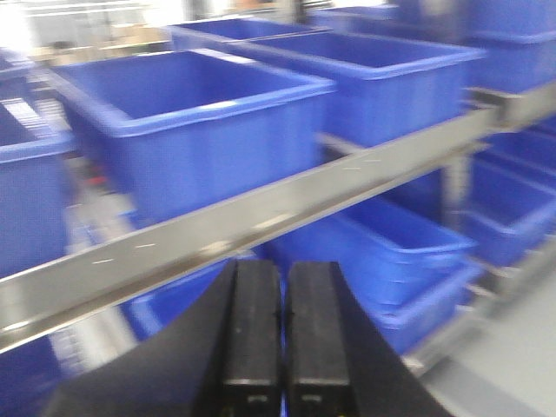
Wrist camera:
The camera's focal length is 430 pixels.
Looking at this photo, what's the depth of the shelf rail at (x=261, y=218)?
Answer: 71.8 centimetres
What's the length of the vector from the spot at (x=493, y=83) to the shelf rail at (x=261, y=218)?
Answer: 79.6 centimetres
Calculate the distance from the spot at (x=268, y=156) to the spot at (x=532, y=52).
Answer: 79.4 centimetres
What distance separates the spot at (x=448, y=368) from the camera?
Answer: 147.6 centimetres
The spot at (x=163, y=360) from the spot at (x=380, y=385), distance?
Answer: 3.5 centimetres
